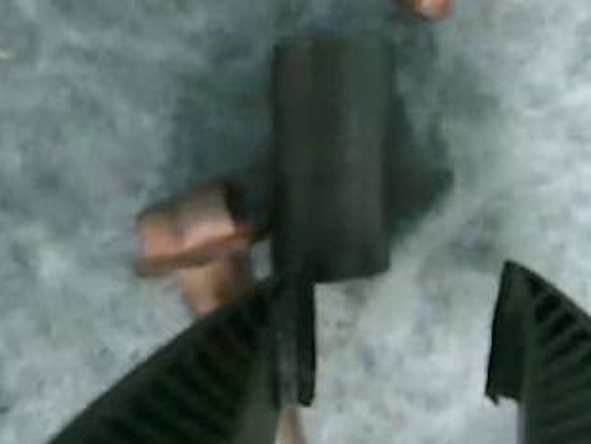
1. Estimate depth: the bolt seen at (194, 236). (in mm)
129 millimetres
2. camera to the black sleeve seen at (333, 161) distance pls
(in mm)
125 millimetres
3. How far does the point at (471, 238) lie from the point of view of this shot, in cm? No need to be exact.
13 centimetres
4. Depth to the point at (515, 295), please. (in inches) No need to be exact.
4 inches
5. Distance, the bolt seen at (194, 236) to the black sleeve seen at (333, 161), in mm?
23 millimetres
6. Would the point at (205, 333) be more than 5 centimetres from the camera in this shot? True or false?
true
